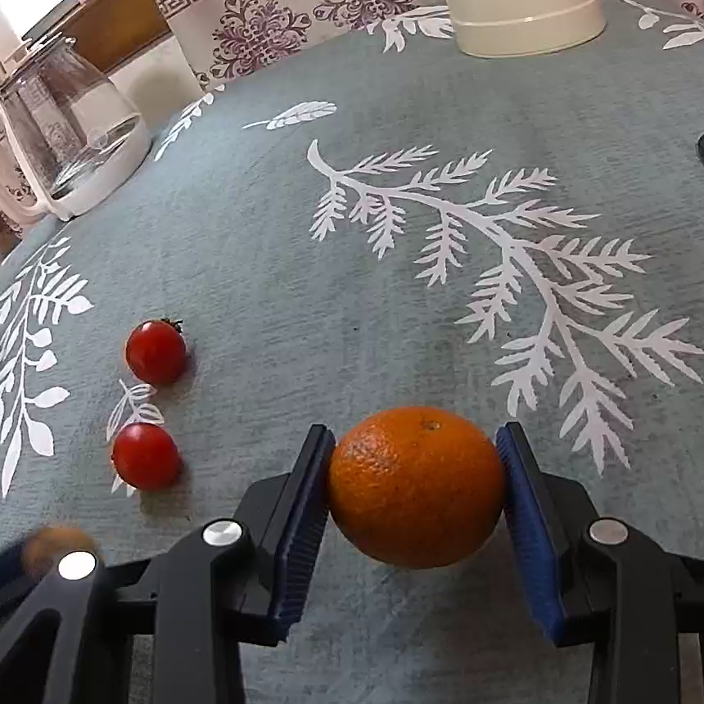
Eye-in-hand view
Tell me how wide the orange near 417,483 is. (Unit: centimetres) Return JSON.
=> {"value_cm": 4}
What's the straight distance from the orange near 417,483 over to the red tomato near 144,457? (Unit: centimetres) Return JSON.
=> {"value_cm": 12}
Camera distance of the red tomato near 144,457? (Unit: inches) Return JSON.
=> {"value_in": 6}
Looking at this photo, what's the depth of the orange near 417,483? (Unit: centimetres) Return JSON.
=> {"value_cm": 10}
